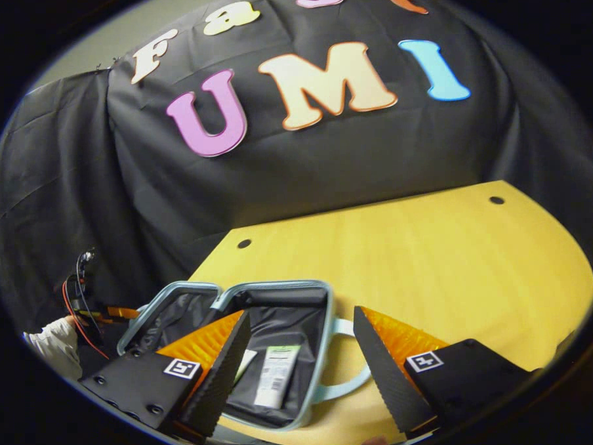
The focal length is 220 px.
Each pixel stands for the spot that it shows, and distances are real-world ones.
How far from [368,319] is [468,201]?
2.318ft

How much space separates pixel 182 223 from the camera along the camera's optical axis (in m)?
0.82

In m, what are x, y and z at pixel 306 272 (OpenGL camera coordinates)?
(0.024, -0.141, -0.511)

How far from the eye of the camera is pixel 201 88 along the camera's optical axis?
524 millimetres

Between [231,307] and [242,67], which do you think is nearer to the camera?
[231,307]

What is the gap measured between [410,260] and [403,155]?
39.9 centimetres

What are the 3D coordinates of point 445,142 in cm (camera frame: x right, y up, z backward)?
(51.8, 31.5, -54.2)

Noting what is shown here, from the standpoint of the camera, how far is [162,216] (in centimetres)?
80.0

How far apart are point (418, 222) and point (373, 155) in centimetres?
27.6

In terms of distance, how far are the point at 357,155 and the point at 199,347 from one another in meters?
0.67

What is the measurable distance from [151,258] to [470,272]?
1.15 metres

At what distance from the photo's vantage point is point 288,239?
670 mm

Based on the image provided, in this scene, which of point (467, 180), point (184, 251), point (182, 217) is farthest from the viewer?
point (184, 251)

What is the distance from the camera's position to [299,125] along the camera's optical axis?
1.909 ft

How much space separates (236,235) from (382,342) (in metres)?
0.76

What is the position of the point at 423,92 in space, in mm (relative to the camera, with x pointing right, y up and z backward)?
(419, 488, -468)

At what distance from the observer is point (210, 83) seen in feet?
1.66

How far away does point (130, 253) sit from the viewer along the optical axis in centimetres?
68.1

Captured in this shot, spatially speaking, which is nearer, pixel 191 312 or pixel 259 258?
pixel 191 312

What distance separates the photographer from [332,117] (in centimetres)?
55.7

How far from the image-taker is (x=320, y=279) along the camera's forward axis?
1.558ft

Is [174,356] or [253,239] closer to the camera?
[174,356]

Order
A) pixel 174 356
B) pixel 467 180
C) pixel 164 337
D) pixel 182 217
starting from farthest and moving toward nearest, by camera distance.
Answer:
pixel 182 217, pixel 467 180, pixel 164 337, pixel 174 356
